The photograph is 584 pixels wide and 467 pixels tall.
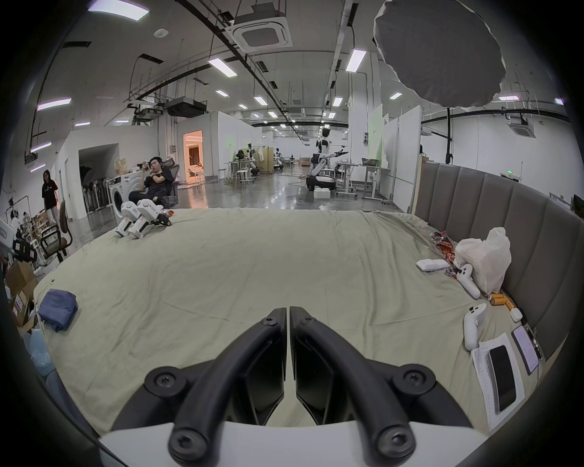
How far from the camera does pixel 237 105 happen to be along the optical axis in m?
5.701

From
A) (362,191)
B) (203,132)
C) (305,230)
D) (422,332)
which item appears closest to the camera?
(422,332)

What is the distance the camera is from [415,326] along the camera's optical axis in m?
0.266

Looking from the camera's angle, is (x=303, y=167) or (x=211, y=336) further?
(x=303, y=167)

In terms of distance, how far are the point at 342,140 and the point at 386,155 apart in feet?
11.074

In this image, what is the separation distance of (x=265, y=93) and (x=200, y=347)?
7.898 meters

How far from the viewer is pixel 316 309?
33.9 centimetres

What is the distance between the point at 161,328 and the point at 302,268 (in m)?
0.380

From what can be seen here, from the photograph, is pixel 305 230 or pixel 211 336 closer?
pixel 211 336

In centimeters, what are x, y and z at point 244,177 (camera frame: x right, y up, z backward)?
(-162.0, 192.0, -555.9)

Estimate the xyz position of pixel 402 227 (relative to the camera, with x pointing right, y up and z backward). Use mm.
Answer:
(531, 33, -729)

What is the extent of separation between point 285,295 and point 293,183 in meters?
4.963

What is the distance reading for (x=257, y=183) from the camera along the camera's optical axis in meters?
5.173

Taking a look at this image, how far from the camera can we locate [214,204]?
3.307 meters

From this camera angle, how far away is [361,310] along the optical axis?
1.075 feet

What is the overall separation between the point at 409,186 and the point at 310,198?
1897mm

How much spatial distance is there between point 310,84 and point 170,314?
25.703 ft

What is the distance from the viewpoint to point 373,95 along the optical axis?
413.8cm

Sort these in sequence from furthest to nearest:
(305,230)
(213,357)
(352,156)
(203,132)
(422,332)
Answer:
(203,132), (352,156), (305,230), (422,332), (213,357)

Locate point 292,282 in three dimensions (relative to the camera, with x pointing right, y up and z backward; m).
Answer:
(0.000, -0.121, -0.418)

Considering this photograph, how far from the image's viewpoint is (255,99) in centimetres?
555.3

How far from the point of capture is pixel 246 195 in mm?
3934

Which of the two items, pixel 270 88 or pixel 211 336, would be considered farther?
pixel 270 88
